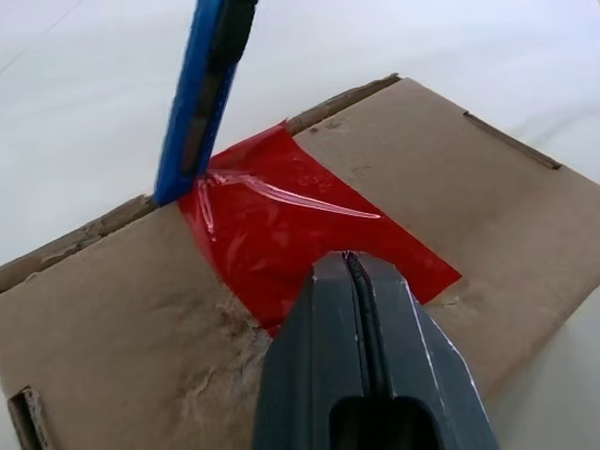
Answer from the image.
Query: Along the viewing direction, how far away is the red tape at (294, 223) in cm? Return JSON.
Result: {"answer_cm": 11.8}
Query: Does the point at (167, 321) or the point at (527, 186) sit farther from the camera? Return JSON.
Result: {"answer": "point at (527, 186)"}
Query: Depth of the point at (532, 229) minus depth of the point at (513, 360) in cm? Return JSON.
Result: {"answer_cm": 2.2}
Query: Say how far the point at (167, 321) is from the red tape at (294, 223). Give it in cm. Return JSON.
Result: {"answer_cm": 4.1}
Query: Where along the depth axis is the point at (270, 171), counting from the camera in cm? Return JSON.
Result: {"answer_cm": 13.5}
